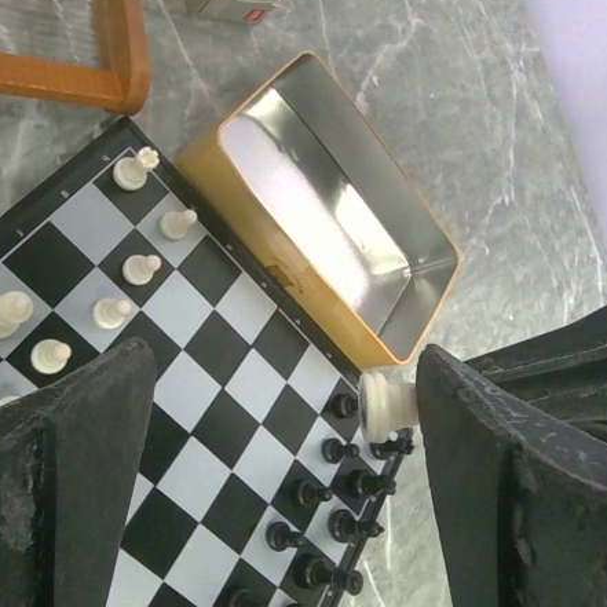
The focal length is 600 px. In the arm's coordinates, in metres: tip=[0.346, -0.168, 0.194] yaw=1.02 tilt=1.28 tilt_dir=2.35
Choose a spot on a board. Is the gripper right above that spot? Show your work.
Board: pixel (253, 372)
Where the gripper would land: (56, 405)
Gap right in the picture ≈ 0.104 m
Gap up in the picture ≈ 0.026 m
Picture right, in the arm's axes = (cos(yaw), sin(yaw)) = (cos(1.02), sin(1.02)) = (0.523, 0.852)
Picture up, in the arm's axes = (-sin(yaw), cos(yaw)) = (-0.852, 0.523)
Move = gap right × picture right + gap up × picture up = 0.104 × (0.523, 0.852) + 0.026 × (-0.852, 0.523) = (0.032, 0.102) m
New position = tip + move = (0.346, -0.168) + (0.032, 0.102) = (0.378, -0.066) m
Length of the move = √(0.032² + 0.102²) = 0.107 m
Lined up (within 0.02 m)? 0.107 ≥ 0.02, so no
